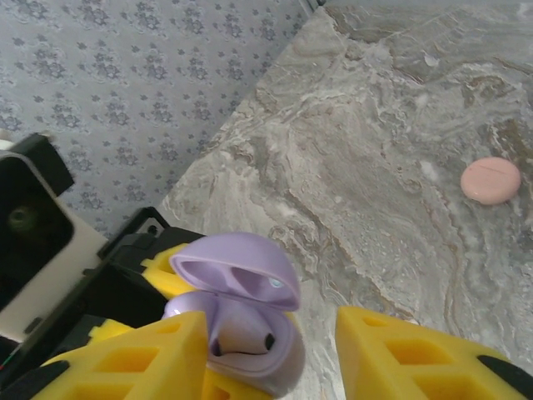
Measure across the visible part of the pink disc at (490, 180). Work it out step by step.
Physical span ≈ 4.8 cm
Edge pixels: (490, 157), (490, 204)
Span in the image = 204 − 157 = 47 px
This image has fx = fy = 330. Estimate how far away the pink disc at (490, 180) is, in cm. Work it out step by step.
Distance = focal length × physical span ÷ span in the image = 330 × 4.8 ÷ 47 = 33.7 cm
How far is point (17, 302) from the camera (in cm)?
12.5
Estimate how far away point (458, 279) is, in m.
0.307
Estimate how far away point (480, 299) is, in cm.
29.0
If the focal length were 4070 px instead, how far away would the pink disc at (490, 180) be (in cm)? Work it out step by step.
Distance = focal length × physical span ÷ span in the image = 4070 × 4.8 ÷ 47 = 415.7 cm
